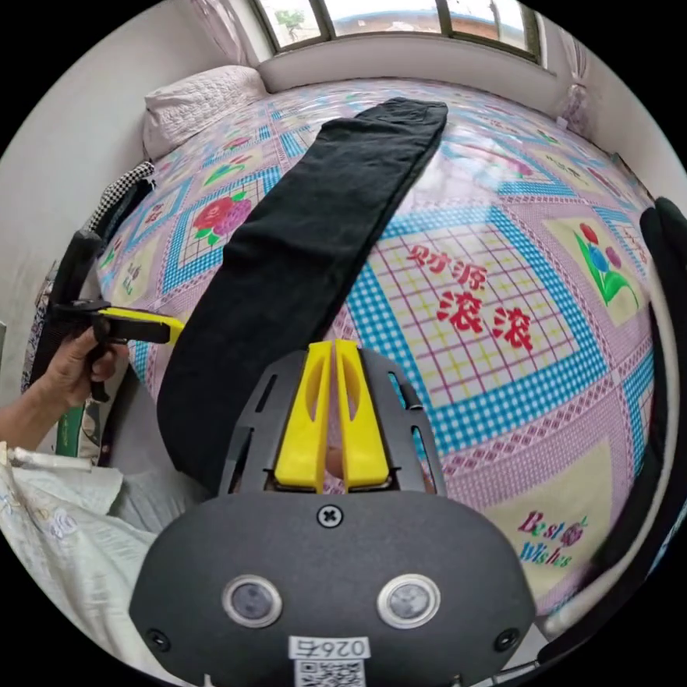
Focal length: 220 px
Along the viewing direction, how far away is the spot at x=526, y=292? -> 7.7 inches
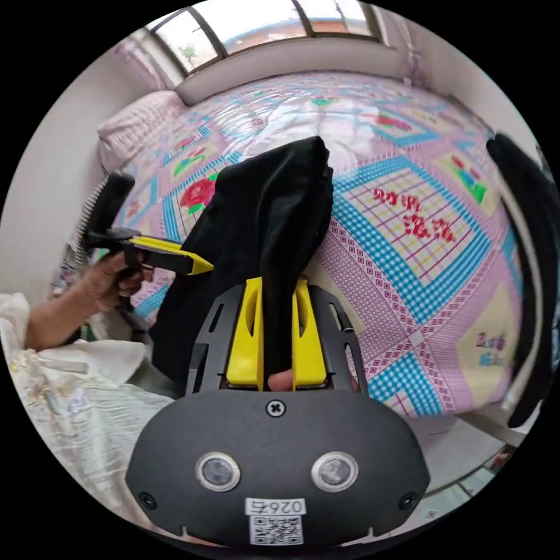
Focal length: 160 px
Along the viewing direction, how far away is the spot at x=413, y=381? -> 5.9 inches
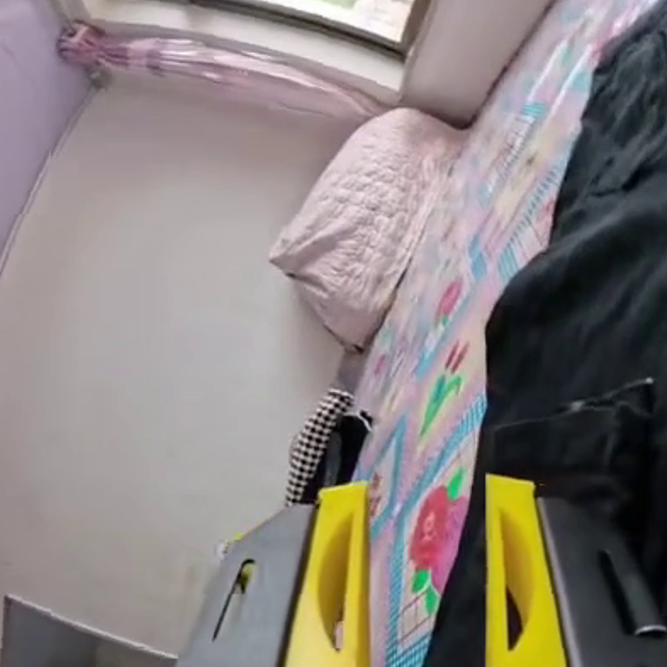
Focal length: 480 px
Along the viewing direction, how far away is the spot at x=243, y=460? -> 93.1 inches
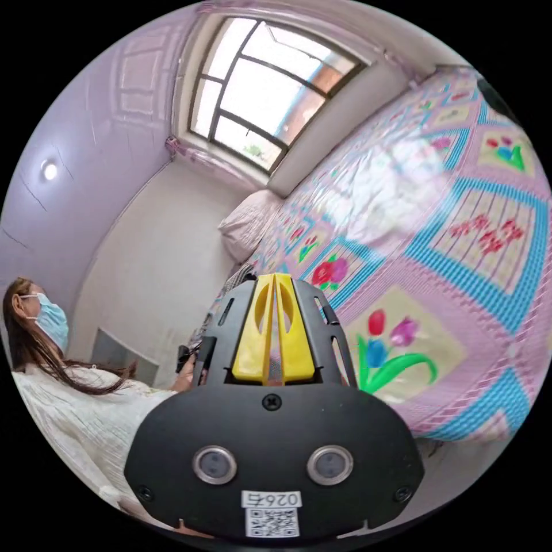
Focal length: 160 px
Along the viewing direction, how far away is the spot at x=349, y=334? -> 14.1 inches
